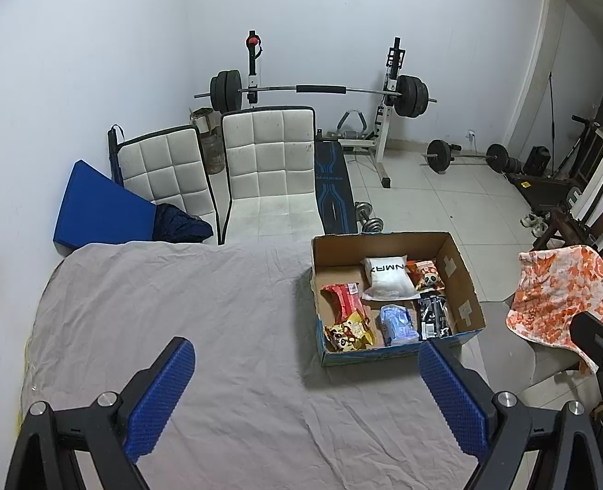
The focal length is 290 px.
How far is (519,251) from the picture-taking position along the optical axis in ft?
5.44

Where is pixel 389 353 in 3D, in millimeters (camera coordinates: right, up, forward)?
(162, -199, 479)

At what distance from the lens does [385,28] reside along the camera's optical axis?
1.58m

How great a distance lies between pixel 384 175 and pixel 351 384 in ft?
6.14

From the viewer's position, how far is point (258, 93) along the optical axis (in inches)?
75.63

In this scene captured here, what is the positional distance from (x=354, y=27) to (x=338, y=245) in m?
1.88

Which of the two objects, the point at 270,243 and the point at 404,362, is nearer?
the point at 404,362

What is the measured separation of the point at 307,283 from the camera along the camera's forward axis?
2.130 ft

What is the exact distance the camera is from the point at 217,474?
1.211 feet

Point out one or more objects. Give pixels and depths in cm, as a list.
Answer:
- white pouch [388, 278]: 58.9 cm
- black pack [434, 320]: 55.5 cm
- yellow cartoon pack [349, 335]: 52.5 cm
- barbell rack [316, 89]: 169.8 cm
- open cardboard box [464, 280]: 54.4 cm
- blue pack [398, 327]: 53.2 cm

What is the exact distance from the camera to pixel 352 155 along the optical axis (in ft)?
7.66

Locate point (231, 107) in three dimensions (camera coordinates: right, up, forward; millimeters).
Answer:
(-466, 912, 1686)

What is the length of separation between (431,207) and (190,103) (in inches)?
76.01

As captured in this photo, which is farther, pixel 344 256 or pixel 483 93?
pixel 483 93

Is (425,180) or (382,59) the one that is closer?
(382,59)

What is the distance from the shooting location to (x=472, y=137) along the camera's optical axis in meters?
2.29

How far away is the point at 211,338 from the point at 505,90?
2.96 metres

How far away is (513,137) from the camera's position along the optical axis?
2167 mm
